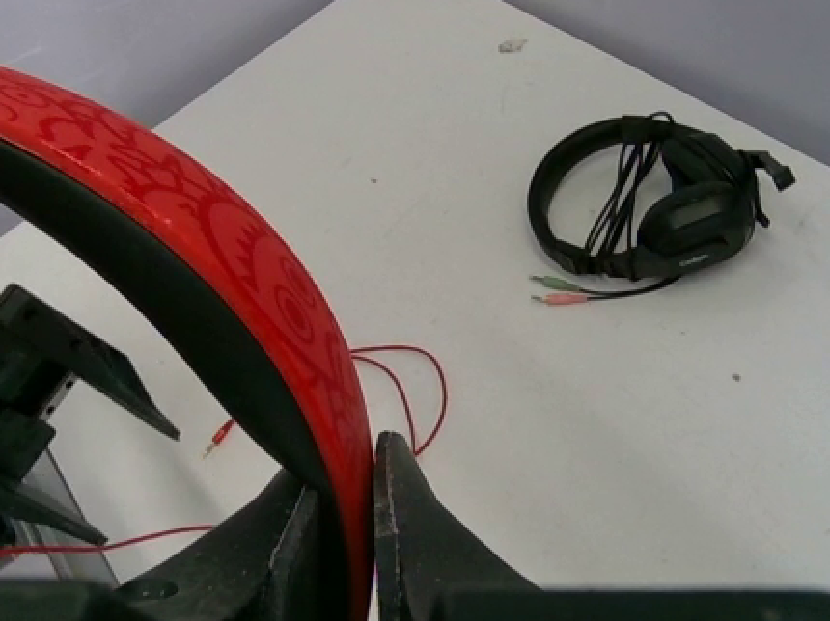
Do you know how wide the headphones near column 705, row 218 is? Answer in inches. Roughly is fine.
8 in, roughly.
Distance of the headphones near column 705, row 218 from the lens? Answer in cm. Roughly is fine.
59 cm or so.
